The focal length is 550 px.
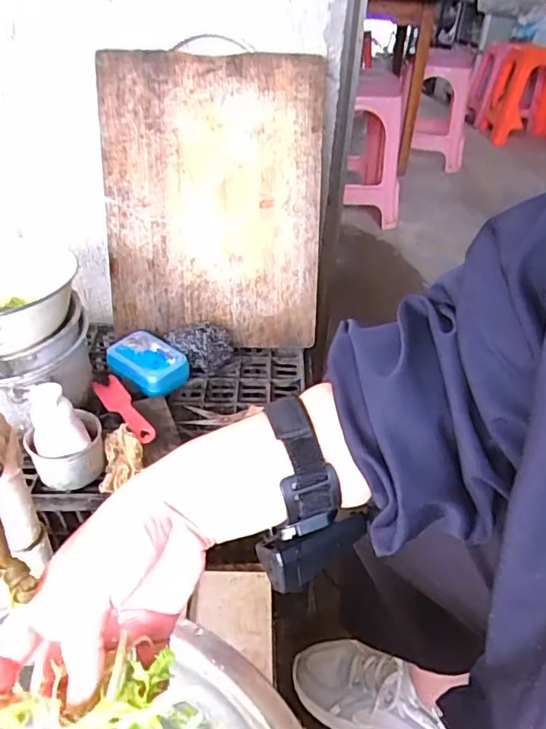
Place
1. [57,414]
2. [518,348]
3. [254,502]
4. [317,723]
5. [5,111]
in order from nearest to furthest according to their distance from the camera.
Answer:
1. [518,348]
2. [254,502]
3. [57,414]
4. [317,723]
5. [5,111]

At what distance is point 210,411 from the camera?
74.2 cm

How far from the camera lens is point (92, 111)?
0.738 metres

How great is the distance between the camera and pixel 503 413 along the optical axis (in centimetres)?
28.6

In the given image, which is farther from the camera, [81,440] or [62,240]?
[62,240]

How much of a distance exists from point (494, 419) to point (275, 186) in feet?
1.878

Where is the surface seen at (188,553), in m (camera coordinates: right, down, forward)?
(-0.048, 0.106, 0.308)

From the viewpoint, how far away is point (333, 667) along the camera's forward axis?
2.248 feet

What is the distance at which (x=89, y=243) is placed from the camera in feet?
2.942

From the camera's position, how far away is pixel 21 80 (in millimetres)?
740

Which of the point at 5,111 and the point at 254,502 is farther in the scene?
the point at 5,111

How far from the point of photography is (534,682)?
24.7cm

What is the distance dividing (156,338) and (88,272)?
0.797 ft

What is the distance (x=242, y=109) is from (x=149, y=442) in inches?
18.11

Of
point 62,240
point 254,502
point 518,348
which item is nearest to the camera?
point 518,348

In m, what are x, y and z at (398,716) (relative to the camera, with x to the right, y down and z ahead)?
(0.140, 0.393, 0.611)

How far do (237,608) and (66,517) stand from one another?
23.9 centimetres

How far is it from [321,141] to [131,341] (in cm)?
38.8

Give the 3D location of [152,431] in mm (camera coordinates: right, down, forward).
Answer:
(-143, 80, 651)

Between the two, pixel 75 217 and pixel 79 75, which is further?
pixel 75 217

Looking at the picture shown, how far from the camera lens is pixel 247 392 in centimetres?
78.3

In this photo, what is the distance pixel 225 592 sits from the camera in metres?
0.538

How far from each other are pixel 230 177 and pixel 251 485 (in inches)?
22.22
